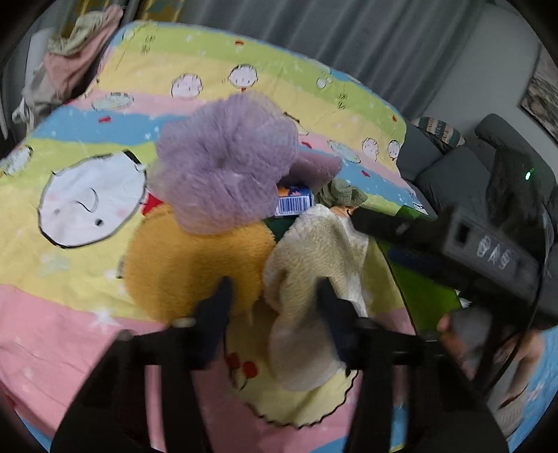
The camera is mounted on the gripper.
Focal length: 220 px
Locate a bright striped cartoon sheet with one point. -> (105, 265)
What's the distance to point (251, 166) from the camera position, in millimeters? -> 150
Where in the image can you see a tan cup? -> no tan cup in this image
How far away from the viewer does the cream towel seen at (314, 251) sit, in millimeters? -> 130
